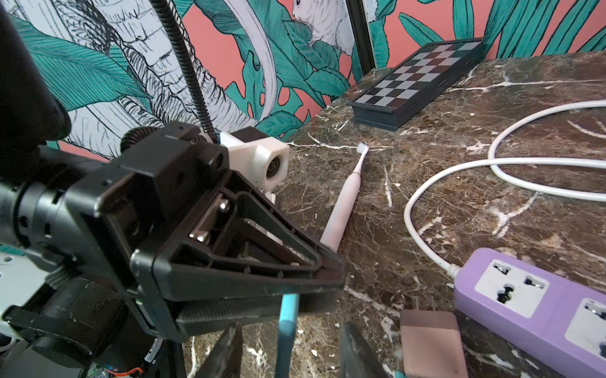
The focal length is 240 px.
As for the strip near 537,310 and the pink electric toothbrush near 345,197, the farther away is the pink electric toothbrush.
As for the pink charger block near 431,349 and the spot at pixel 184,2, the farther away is the spot at pixel 184,2.
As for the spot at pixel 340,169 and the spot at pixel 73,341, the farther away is the spot at pixel 340,169.
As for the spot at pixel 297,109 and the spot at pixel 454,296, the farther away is the spot at pixel 297,109.
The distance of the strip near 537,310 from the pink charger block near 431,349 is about 7.5 cm.
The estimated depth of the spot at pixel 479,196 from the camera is 28.9 cm.
